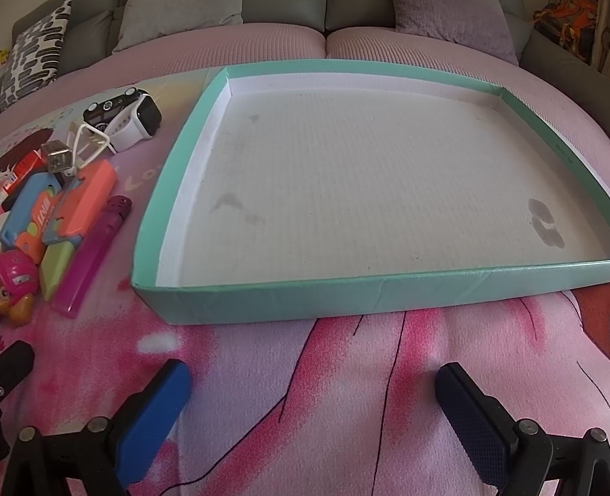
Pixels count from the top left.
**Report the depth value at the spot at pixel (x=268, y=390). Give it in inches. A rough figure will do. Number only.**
4

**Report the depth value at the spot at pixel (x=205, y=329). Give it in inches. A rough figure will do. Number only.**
4

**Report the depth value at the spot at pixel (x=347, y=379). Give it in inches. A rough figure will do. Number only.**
4

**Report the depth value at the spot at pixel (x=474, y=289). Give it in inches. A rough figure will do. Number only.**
4

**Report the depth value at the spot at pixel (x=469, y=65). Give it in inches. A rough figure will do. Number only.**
17

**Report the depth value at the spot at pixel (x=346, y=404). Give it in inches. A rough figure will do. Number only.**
4

